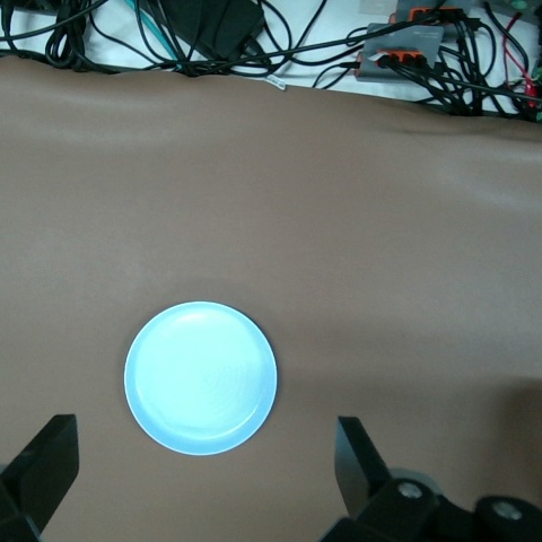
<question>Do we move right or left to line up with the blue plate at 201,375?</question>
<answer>left</answer>
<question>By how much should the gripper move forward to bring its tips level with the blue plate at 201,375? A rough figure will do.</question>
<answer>0.37 metres</answer>
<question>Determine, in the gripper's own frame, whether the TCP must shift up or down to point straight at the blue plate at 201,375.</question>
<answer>down</answer>
